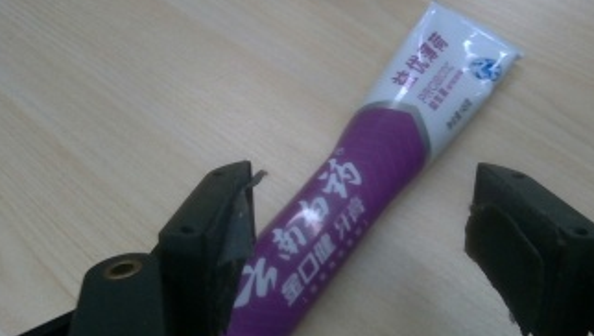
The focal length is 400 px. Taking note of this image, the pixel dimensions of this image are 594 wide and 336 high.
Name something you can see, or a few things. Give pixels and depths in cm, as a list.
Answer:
- toothpaste tube (342,218): 12.0 cm

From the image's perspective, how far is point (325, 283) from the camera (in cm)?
12.0

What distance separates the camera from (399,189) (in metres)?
0.134

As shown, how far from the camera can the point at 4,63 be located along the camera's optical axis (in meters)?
0.194

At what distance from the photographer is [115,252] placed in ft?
0.505

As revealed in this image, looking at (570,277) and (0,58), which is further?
(0,58)

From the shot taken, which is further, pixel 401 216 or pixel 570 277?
pixel 401 216

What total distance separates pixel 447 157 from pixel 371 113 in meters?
0.041

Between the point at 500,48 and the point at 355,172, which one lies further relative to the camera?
the point at 500,48

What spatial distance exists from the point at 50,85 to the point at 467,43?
18.3cm

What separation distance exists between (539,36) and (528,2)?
2.0 centimetres

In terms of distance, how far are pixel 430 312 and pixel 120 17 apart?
19.0 centimetres

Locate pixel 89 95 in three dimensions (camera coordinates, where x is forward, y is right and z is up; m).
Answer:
(0.183, -0.091, 0.032)

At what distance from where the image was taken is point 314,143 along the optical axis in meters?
0.163

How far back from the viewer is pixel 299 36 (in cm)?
18.4

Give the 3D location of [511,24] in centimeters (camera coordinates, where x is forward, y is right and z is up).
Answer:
(17.6, 9.9, 6.6)

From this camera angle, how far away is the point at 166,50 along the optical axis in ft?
0.617

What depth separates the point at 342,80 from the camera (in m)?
0.173
